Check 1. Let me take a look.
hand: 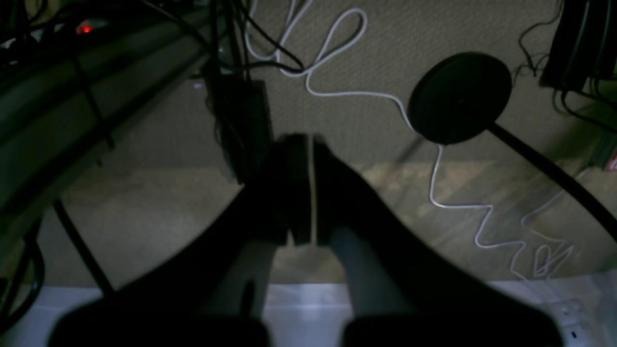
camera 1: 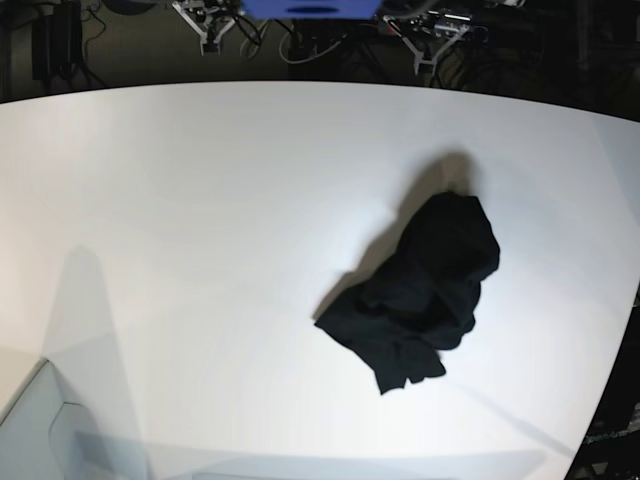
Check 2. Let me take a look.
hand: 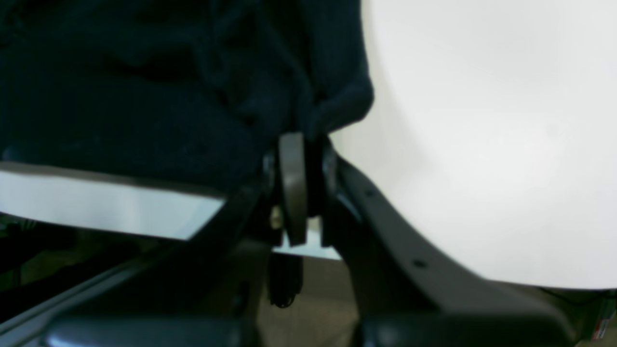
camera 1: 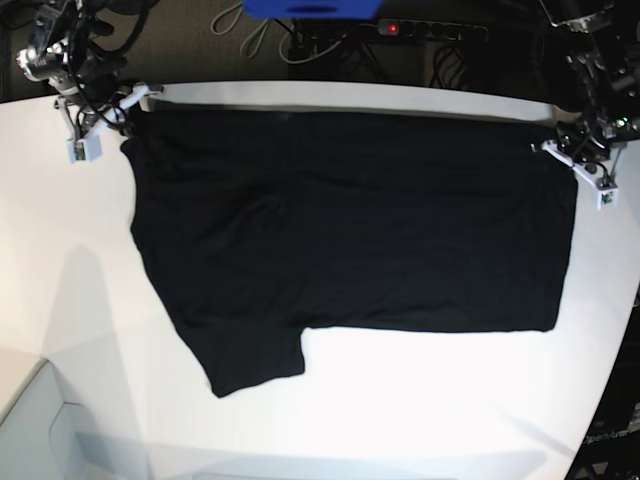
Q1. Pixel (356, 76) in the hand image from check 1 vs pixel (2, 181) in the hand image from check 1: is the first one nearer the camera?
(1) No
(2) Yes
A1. 1

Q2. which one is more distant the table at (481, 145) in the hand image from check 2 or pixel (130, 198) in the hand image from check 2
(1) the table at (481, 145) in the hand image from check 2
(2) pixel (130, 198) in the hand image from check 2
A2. 2

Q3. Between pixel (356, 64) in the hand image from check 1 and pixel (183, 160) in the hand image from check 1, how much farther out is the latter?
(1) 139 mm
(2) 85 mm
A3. 1

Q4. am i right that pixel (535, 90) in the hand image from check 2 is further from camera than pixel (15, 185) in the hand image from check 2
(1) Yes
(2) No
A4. 2

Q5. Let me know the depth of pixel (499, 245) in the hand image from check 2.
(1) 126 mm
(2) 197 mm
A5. 1

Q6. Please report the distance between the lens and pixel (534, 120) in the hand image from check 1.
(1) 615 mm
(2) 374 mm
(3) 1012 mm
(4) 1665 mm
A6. 1

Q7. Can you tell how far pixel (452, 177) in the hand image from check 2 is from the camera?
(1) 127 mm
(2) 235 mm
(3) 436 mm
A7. 1

